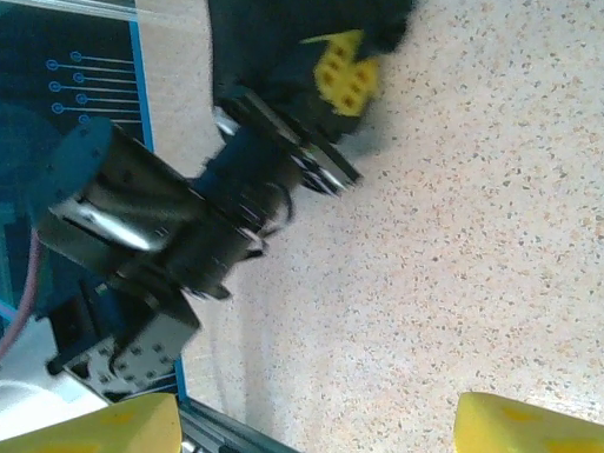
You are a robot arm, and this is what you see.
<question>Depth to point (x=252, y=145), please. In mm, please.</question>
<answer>Point (x=252, y=145) is at a depth of 292 millimetres.</answer>
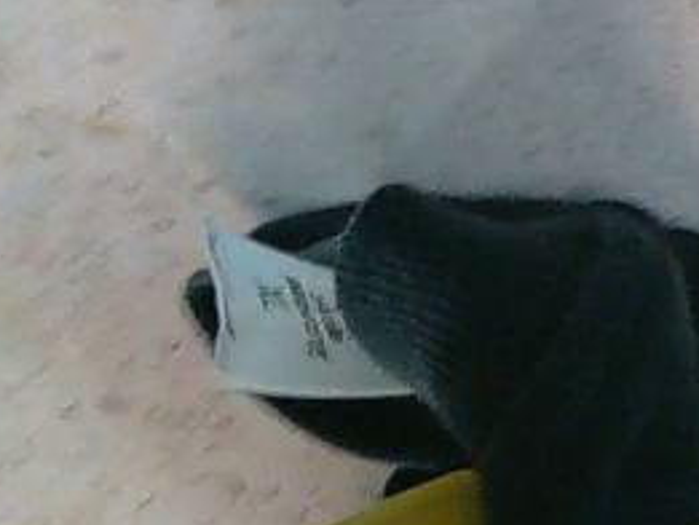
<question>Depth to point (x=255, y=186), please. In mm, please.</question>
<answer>Point (x=255, y=186) is at a depth of 232 millimetres.</answer>
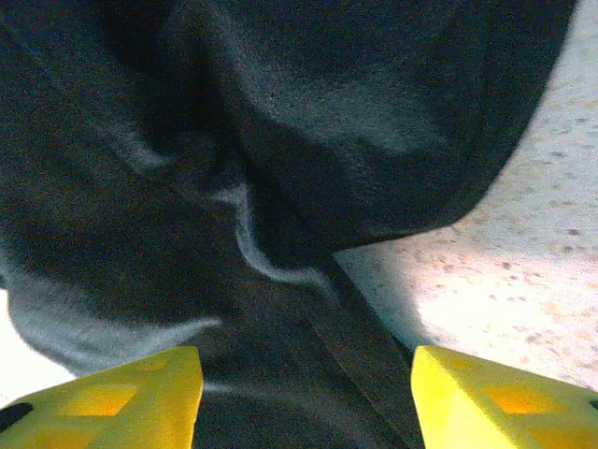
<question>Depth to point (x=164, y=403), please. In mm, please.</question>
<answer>Point (x=164, y=403) is at a depth of 70 millimetres.</answer>
